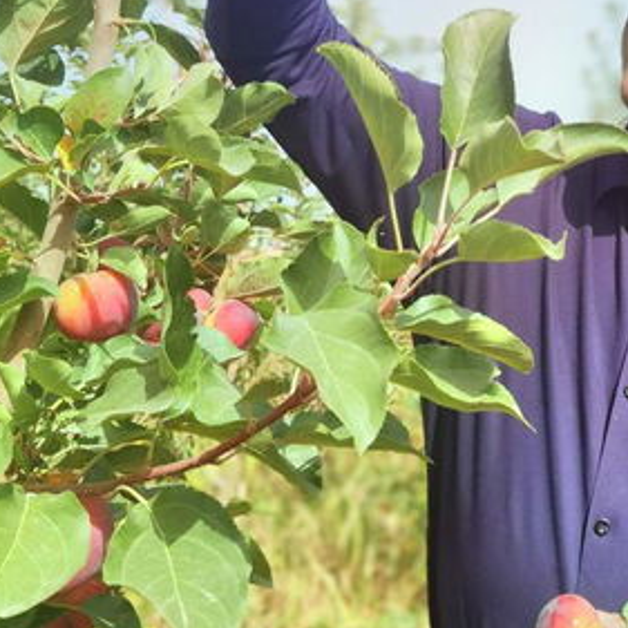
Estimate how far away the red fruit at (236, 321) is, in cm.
101.3
